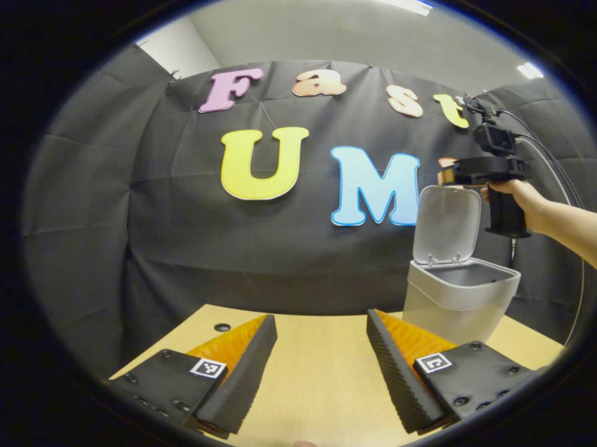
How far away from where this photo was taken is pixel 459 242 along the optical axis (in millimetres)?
403

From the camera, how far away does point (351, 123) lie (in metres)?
0.754

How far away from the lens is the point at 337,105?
75.9cm

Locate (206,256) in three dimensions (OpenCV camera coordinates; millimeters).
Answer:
(-380, 149, 748)

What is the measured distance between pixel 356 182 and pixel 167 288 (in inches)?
40.02

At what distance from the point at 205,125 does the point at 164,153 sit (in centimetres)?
26.7

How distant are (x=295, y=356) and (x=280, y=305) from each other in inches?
12.23

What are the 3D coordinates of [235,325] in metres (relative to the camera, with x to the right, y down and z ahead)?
(-0.219, 0.387, 0.564)

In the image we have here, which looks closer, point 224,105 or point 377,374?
point 377,374

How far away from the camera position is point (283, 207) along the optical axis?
739 mm

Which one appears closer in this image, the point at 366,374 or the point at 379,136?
the point at 366,374

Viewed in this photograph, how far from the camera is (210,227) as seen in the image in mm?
753

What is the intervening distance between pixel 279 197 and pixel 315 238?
22.1 centimetres

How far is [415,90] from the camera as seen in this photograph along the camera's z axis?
737 millimetres

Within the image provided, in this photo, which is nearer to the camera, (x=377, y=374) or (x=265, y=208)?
(x=377, y=374)

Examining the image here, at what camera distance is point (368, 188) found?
0.727 meters

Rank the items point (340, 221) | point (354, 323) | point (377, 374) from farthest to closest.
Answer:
1. point (340, 221)
2. point (354, 323)
3. point (377, 374)

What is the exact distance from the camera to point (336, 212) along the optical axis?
0.727 metres

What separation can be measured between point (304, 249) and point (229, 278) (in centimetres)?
33.3

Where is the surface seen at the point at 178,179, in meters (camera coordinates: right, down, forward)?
(-0.554, -0.234, 0.778)

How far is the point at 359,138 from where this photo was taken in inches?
29.56

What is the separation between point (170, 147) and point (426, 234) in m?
1.139

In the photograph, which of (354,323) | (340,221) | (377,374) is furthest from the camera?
(340,221)
